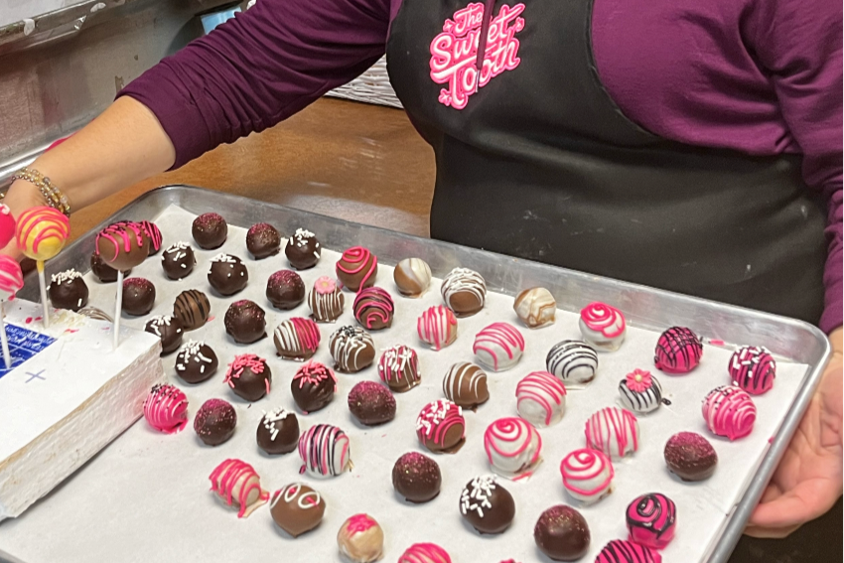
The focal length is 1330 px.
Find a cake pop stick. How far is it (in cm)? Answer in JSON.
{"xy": [122, 257], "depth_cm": 97.8}
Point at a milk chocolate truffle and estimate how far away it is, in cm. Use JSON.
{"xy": [297, 508], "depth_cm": 88.2}
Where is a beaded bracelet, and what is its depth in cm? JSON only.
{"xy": [45, 189], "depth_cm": 115.8}
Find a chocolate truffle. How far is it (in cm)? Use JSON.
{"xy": [487, 505], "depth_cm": 87.4}
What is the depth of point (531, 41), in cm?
110.9
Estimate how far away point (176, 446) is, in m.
0.974
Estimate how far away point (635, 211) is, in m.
1.131
